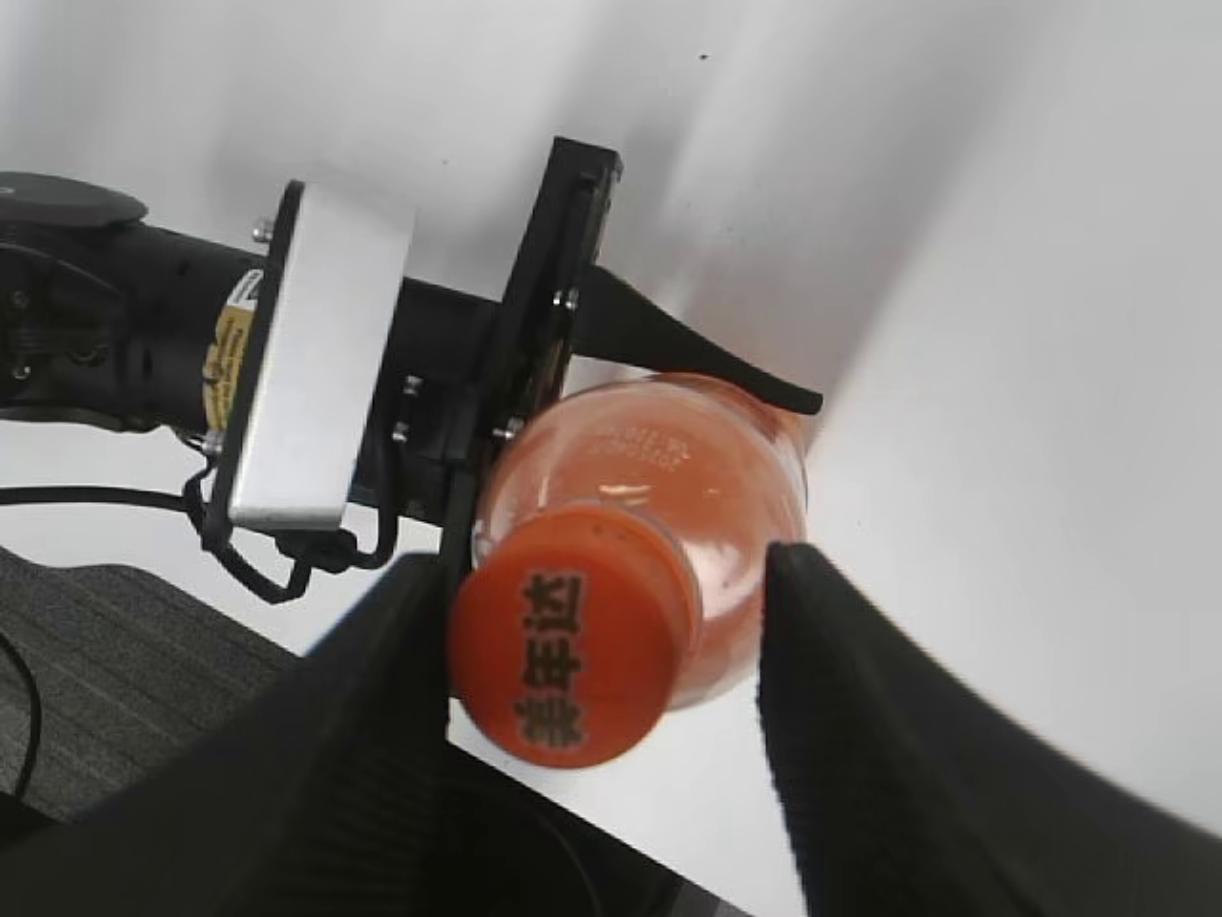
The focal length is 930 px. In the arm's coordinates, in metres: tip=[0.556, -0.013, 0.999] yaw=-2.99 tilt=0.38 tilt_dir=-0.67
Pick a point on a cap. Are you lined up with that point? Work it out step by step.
Cap: at (575, 652)
Where the gripper would land: (606, 619)
Error right in the image ≈ -0.001 m
Error up in the image ≈ 0.000 m
Image right, in the arm's axes = (cos(yaw), sin(yaw)) = (cos(-2.99), sin(-2.99)) = (-0.989, -0.151)
Image up, in the arm's axes = (-sin(yaw), cos(yaw)) = (0.151, -0.989)
Move = error right × image right + error up × image up = -0.001 × (-0.989, -0.151) + 0.000 × (0.151, -0.989) = (0.001, 0.000) m
New position = tip + move = (0.556, -0.013) + (0.001, 0.000) = (0.557, -0.013) m
Length of the move = √(0.001² + 0.000²) = 0.001 m
Lined up (within 0.02 m)? 0.001 < 0.02, so yes
